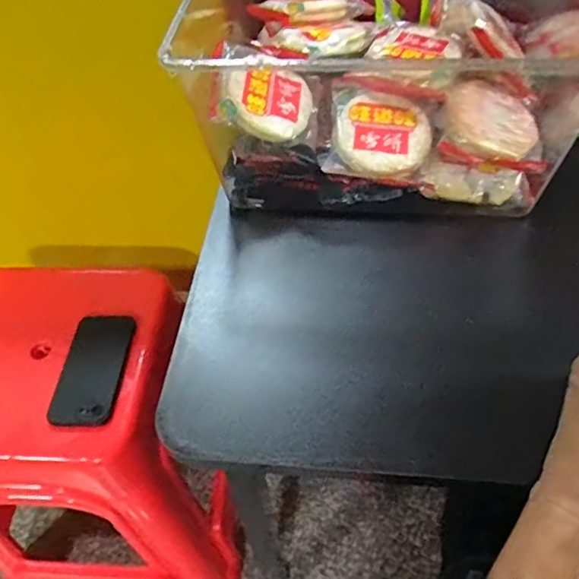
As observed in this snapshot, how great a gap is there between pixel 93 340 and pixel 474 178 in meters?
0.488

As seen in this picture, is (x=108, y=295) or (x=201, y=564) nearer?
(x=108, y=295)

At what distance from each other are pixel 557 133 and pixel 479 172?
0.367ft

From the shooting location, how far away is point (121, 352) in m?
0.681

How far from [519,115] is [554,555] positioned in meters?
0.332

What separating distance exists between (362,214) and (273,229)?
7.5 cm

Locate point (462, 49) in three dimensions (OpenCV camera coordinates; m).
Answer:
(0.140, -0.195, 0.452)

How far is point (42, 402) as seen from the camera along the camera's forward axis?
648 millimetres

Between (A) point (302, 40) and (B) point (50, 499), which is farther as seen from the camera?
(B) point (50, 499)

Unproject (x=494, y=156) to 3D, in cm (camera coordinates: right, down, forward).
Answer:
(16.2, -10.5, 44.1)

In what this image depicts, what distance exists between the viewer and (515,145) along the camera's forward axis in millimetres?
441

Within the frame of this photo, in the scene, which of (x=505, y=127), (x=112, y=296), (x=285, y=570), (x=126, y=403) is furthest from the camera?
(x=285, y=570)

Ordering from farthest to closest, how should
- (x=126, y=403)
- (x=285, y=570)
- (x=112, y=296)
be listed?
(x=285, y=570), (x=112, y=296), (x=126, y=403)

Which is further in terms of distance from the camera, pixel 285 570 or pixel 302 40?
pixel 285 570

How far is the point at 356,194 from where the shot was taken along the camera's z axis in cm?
46.0

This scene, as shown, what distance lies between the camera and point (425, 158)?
430 millimetres

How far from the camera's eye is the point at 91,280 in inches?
29.49

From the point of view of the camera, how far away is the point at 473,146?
43.6 centimetres

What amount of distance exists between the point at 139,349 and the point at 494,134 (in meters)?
0.468

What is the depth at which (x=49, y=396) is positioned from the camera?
0.653 metres

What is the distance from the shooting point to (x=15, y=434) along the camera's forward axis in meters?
0.622

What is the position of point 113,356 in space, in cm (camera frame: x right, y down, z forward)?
(-21.4, 8.2, 67.8)

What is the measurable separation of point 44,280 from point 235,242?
40.2 cm
